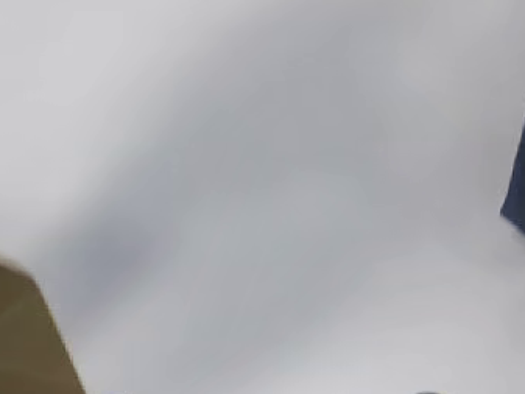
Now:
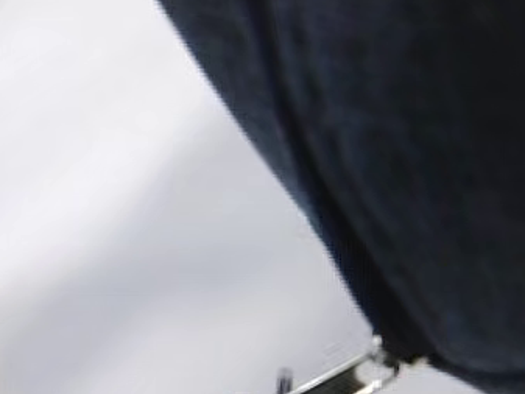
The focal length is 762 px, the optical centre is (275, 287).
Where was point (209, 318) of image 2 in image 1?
[265, 221]
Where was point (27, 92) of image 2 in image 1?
out of view
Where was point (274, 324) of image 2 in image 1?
[328, 227]
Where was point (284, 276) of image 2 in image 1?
[328, 191]
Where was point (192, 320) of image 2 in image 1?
[248, 222]
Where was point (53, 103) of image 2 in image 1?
[22, 15]
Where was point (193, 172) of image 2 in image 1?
[215, 99]
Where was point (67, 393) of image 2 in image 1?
[131, 280]
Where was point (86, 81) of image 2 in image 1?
out of view
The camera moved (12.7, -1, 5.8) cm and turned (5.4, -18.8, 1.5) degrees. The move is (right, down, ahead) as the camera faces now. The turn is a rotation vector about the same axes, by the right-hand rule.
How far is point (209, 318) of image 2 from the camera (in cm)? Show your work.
In image 1: (265, 221)
Lens distortion: small
With the camera's turn undone = (265, 221) rotated by (-5.4, 18.8, -1.5) degrees = (522, 289)
Shift in x = 522 - 209 = 313 px
Pixels from centre = 522 - 275 = 247 px
Depth = (focal length * move right - pixels from centre * move ahead) / shift = (762 * 12.7 - 247 * 5.8) / 313 = (9677.4 - 1432.6) / 313 = 8244.8 / 313 = 26.3 cm
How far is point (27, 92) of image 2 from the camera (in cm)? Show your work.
In image 1: out of view, so can't triangulate
Estimated depth ~ 45.4 cm
